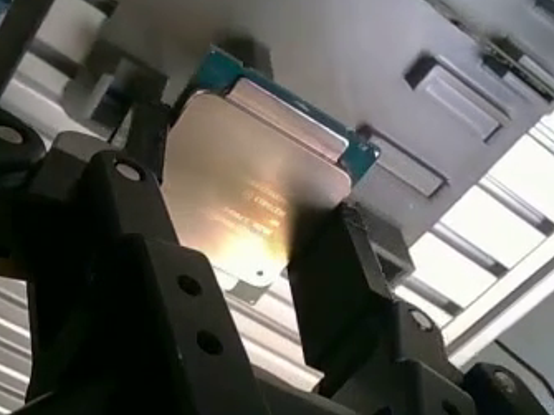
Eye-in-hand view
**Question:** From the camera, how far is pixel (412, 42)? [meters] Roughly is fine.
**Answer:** It's 0.34 meters away.

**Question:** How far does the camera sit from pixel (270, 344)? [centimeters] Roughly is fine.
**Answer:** 45 centimeters, roughly.

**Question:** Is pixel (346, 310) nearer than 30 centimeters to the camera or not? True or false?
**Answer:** true

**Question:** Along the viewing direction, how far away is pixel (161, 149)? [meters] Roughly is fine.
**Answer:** 0.13 meters from the camera.

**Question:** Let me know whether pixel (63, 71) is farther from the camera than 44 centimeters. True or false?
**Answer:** false

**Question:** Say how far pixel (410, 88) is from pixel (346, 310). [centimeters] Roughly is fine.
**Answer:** approx 24 centimeters

